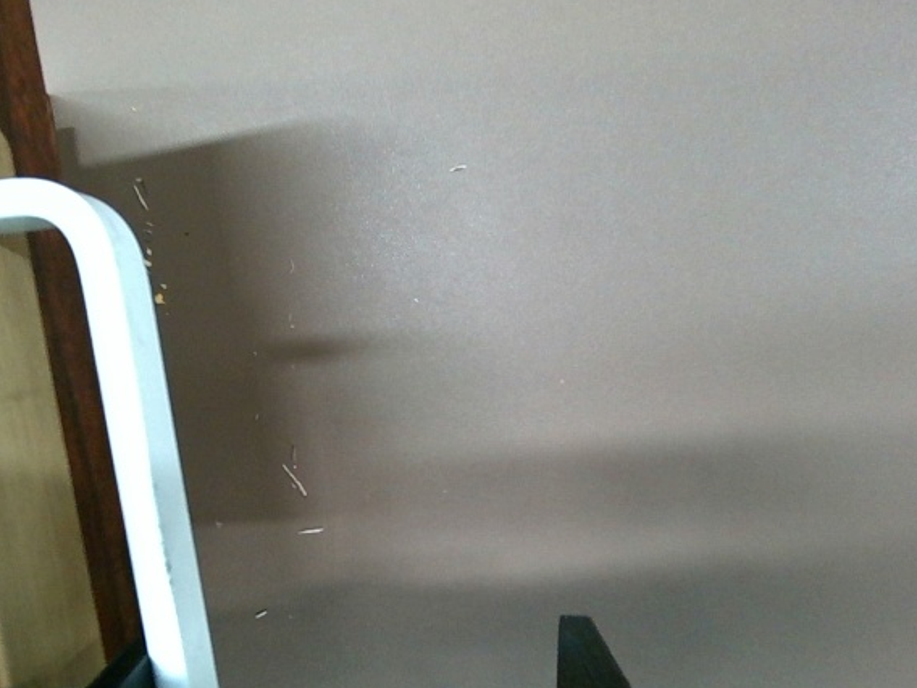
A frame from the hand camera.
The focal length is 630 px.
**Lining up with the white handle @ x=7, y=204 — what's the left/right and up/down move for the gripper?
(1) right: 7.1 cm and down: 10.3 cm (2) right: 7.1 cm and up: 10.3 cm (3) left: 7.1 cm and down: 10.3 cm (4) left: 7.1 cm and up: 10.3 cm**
(4)

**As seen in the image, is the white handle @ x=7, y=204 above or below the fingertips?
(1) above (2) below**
(1)

